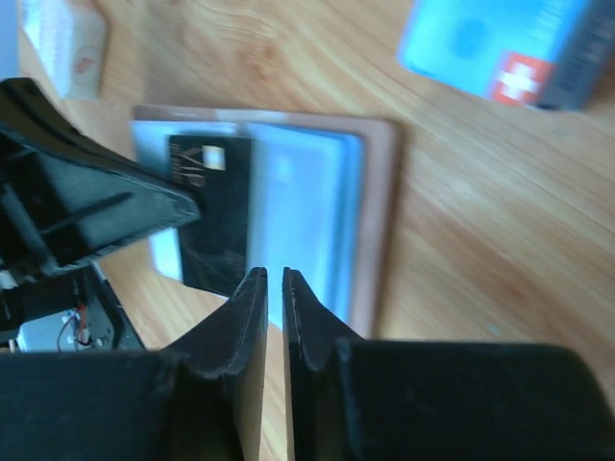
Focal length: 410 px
In this image, the depth of the spot at (147, 156) is roughly 22 cm.
In the comparison between the spot at (282, 165) and the spot at (95, 300), the closer to the camera is the spot at (282, 165).
In this image, the depth of the spot at (123, 195) is roughly 20 cm.
From where the picture was taken, the spot at (310, 81) is about 17 cm away.
The camera is separated from the spot at (593, 248) by 12 cm.
The distance between the lens and the spot at (3, 187) is 18 cm.
